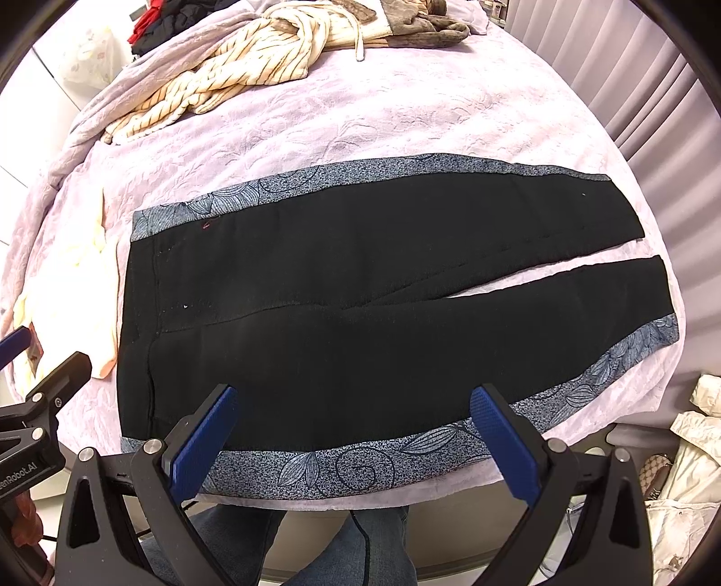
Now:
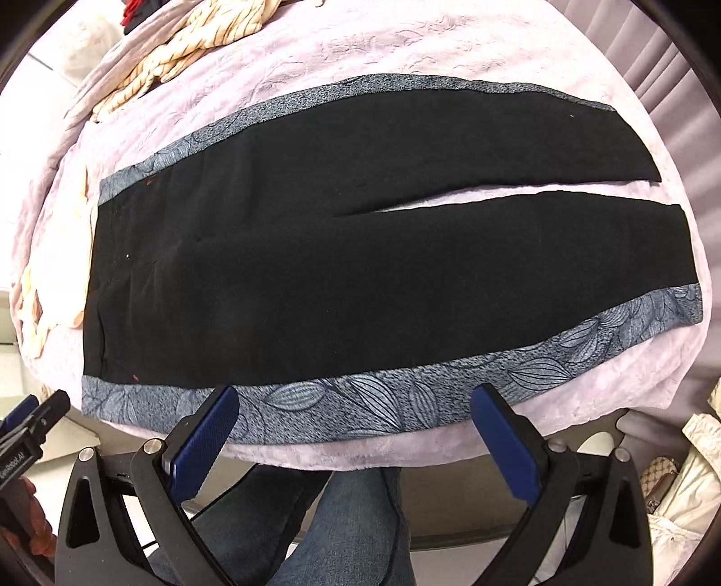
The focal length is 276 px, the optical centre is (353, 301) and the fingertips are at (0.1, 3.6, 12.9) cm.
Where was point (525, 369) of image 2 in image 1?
[574, 394]
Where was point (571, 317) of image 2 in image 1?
[595, 354]
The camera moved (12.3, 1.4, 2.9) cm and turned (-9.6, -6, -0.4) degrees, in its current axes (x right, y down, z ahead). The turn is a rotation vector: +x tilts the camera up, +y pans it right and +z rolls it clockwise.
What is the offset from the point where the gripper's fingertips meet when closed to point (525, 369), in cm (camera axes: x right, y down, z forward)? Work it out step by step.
Match in image 1: (574, 394)
Lens distortion: too large to triangulate
Depth by eye ≈ 16.4 cm
Right of the camera ≈ 12.2 cm
Down from the camera ≈ 4.8 cm
From the fingertips = (right, down, depth) - fingertips = (12.2, 4.8, 16.4) - (0.1, 3.6, 12.9) = (12.1, 1.2, 3.5) cm
Would closing now pinch that exact spot? no
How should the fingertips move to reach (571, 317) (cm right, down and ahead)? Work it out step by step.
Match in image 1: (595, 354)
Lens distortion: too large to triangulate
Depth by eye ≈ 15.9 cm
Right of the camera ≈ 16.3 cm
Down from the camera ≈ 1.2 cm
From the fingertips = (right, down, depth) - fingertips = (16.3, 1.2, 15.9) - (0.1, 3.6, 12.9) = (16.2, -2.4, 3.0) cm
Would closing now pinch that exact spot? no
